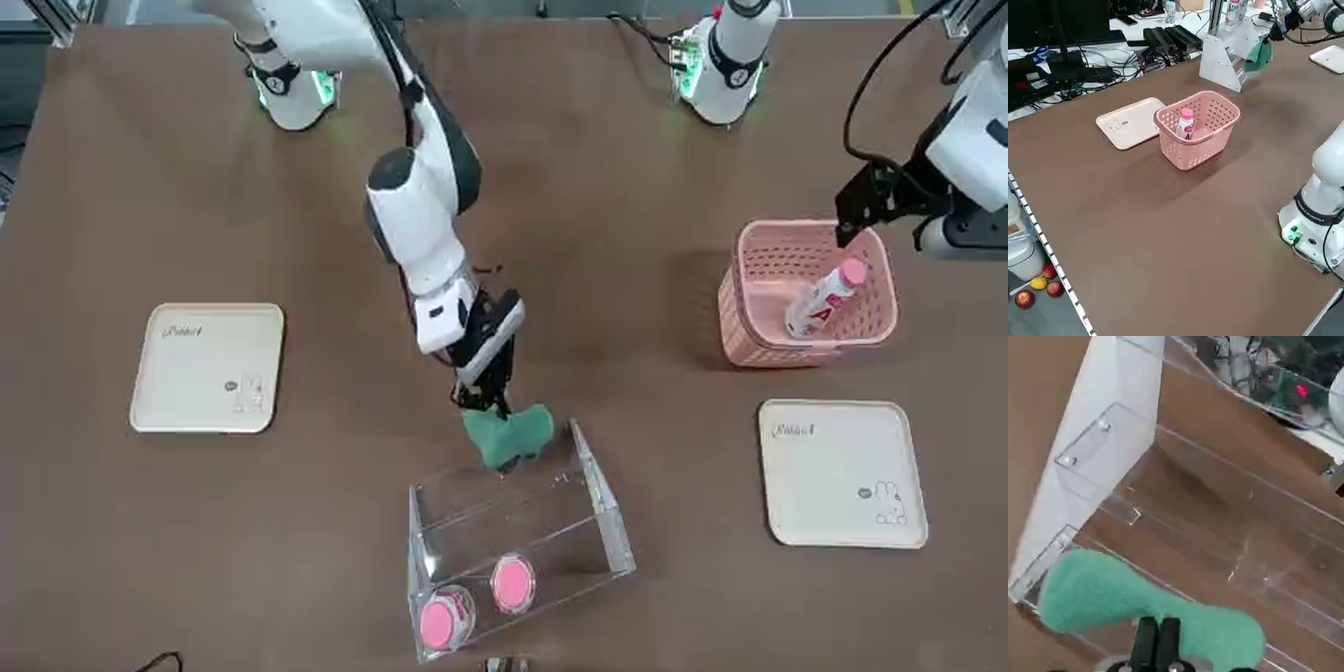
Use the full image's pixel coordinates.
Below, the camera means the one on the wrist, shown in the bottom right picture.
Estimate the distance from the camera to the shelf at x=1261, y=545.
16.0 inches

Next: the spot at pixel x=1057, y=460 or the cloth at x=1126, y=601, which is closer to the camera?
the cloth at x=1126, y=601

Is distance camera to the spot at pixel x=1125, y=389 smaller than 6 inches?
nope

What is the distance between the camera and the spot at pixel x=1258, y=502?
17.1 inches

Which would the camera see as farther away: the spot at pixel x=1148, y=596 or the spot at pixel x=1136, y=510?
the spot at pixel x=1136, y=510

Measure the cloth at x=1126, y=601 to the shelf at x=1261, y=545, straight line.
10.8 inches

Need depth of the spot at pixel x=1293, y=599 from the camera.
14.9 inches

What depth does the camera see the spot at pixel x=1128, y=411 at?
13.7 inches

